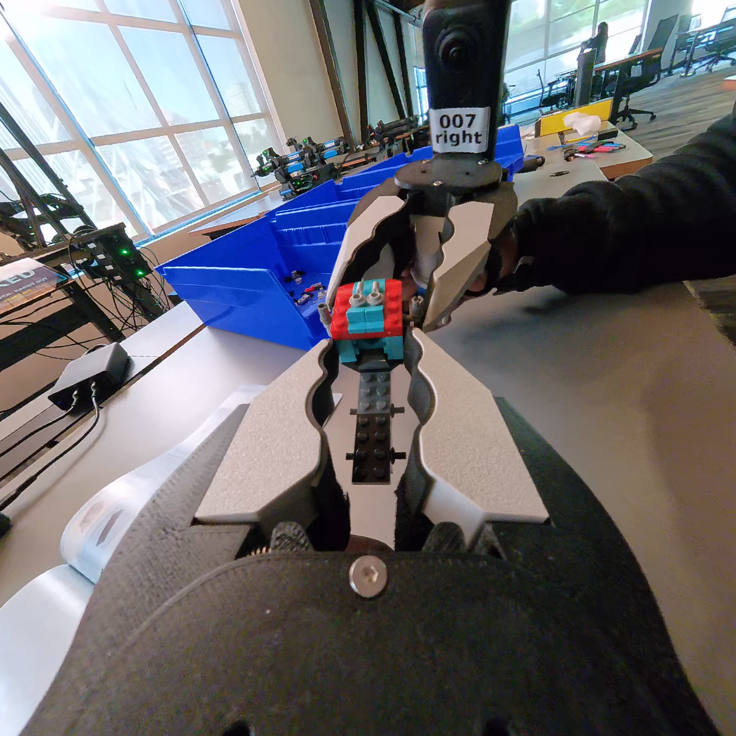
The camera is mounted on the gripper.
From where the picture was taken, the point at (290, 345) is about 14.1 inches away.
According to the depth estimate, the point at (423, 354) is 4.5 inches from the camera.
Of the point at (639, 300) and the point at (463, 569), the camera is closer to the point at (463, 569).
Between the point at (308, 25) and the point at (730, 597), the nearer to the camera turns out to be the point at (730, 597).
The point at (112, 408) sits 14.5 inches from the camera.
